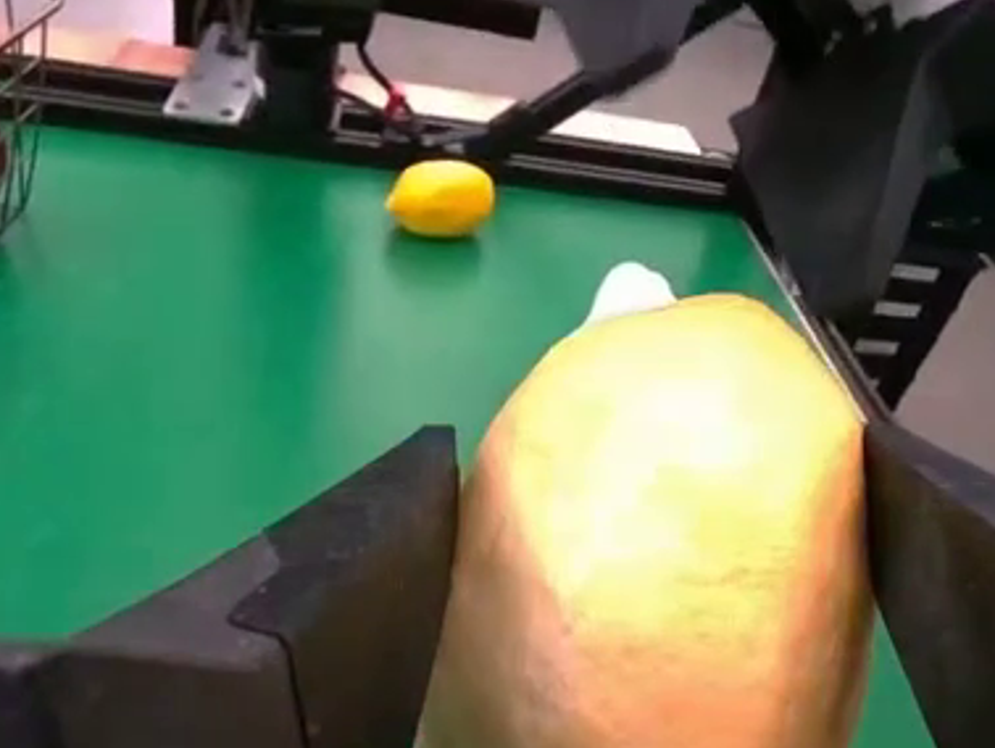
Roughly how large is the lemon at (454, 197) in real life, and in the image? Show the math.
Real size ≈ 6.6 cm
Endpoints: (390, 197), (493, 197)
Size in pixels = 493 - 390 = 103 px
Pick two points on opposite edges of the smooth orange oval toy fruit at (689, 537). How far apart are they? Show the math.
Real size ≈ 4.6 cm
Endpoints: (459, 537), (862, 537)
Size in pixels = 862 - 459 = 403 px
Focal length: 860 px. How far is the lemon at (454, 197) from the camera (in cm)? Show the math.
Distance from the camera = focal length * real size / size in pixels = 860 * 6.6 / 103 = 55.1 cm
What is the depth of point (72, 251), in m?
0.47
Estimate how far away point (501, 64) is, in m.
2.32
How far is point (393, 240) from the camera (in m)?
0.55
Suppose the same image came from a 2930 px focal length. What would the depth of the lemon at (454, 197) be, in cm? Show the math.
Distance from the camera = focal length * real size / size in pixels = 2930 * 6.6 / 103 = 187.7 cm
